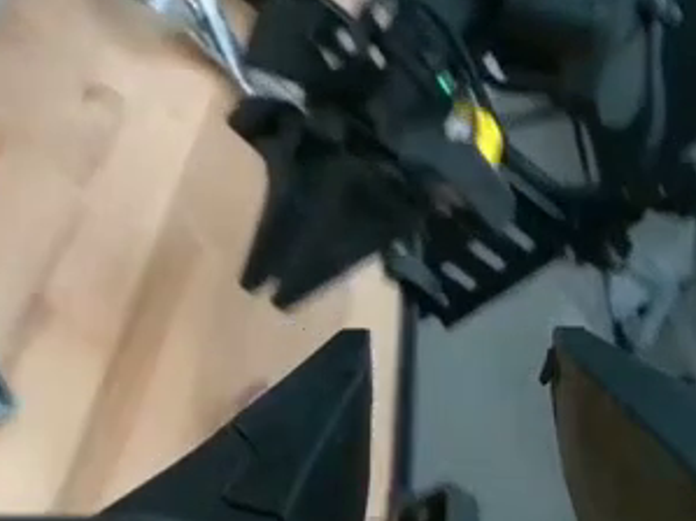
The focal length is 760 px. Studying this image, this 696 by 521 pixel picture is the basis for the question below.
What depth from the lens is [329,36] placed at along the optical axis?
32.9cm

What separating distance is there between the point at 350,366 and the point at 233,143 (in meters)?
0.467

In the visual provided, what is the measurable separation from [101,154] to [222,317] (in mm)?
122

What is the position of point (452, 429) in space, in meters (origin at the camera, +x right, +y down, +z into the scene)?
(0.074, 0.118, 0.532)

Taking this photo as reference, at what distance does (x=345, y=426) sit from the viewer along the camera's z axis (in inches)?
3.62

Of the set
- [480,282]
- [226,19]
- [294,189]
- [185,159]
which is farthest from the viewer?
[480,282]

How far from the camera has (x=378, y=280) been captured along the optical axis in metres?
0.576

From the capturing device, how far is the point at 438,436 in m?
0.519

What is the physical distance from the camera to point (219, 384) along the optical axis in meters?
0.423

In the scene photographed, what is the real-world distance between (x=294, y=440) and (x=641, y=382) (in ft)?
0.134

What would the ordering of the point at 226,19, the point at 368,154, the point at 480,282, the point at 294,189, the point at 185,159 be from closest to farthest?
the point at 368,154, the point at 294,189, the point at 185,159, the point at 226,19, the point at 480,282

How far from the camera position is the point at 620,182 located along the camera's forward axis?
80.6 cm

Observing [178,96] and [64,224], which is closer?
[64,224]

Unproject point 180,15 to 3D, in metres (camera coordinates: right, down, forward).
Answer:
(-0.124, -0.183, 0.560)

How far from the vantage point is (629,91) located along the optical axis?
35.4 centimetres

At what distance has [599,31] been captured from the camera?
33.5 centimetres

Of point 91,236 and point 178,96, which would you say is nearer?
point 91,236

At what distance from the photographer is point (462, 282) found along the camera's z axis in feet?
2.788

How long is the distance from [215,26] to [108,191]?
8.02 inches

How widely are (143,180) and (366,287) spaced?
0.181 m

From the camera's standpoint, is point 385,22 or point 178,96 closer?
point 385,22

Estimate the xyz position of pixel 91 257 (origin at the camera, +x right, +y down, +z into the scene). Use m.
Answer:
(-0.137, -0.002, 0.413)

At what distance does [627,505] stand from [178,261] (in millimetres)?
396
